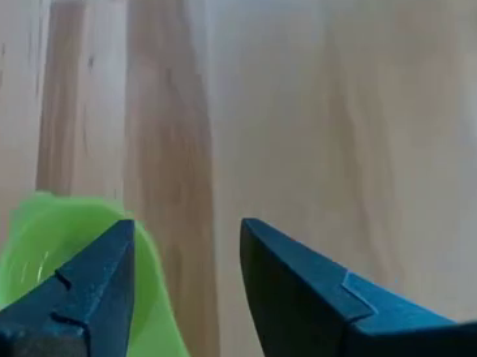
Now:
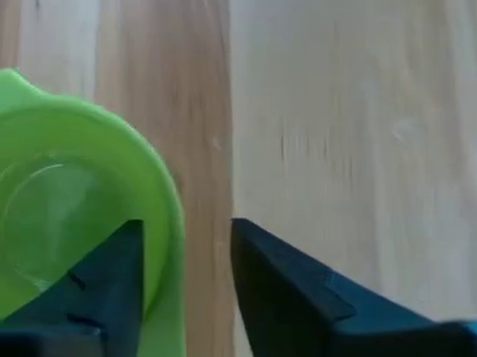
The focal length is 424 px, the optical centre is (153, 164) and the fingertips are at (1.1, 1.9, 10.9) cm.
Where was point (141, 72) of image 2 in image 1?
[153, 176]
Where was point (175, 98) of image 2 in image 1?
[176, 198]
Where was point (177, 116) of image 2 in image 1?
[178, 211]
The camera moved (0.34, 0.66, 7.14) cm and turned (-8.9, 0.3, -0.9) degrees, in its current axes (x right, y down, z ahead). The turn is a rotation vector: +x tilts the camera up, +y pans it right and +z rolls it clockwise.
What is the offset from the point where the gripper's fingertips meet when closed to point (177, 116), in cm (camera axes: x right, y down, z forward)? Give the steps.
Match in image 1: (178, 211)
Lens distortion: small
Without the rotation = (178, 211) rotated by (8.9, -0.3, 0.9) degrees = (175, 145)
Shift in y = 145 − 116 = 29 px
Pixels from centre = 145 − 164 = -19 px
Depth = (focal length × move down − pixels from centre × move ahead) ÷ shift = (424 × 0.66 − (-19) × 7.14) ÷ 29 = (279.84 − (-135.66)) ÷ 29 = 415.5 ÷ 29 = 14.3 cm
Right of the camera = (x − centre x) × depth ÷ focal length = (177 − 153) × 14.3 ÷ 424 = 0.8 cm
Down from the camera = (y − centre y) × depth ÷ focal length = (116 − 164) × 14.3 ÷ 424 = -1.6 cm
From the fingertips = (right, down, depth) − fingertips = (0.8, -1.6, 14.3) − (1.1, 1.9, 10.9) = (-0.3, -3.5, 3.4) cm
Would the fingertips close on that exact spot? no
